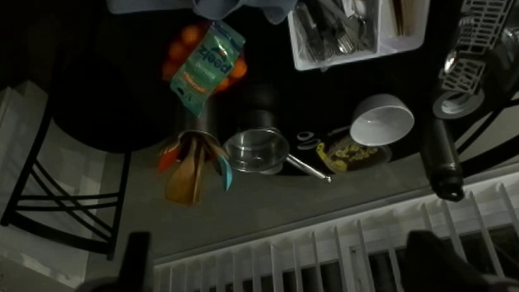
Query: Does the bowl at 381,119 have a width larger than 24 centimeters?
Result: No.
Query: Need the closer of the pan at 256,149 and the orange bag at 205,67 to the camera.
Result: Closer: the orange bag
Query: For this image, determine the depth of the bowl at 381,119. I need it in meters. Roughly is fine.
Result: 1.30 meters.
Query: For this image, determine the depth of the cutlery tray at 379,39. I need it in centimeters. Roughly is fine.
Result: Approximately 106 centimeters.
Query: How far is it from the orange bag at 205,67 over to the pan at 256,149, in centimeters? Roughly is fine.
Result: About 38 centimeters, straight-line.
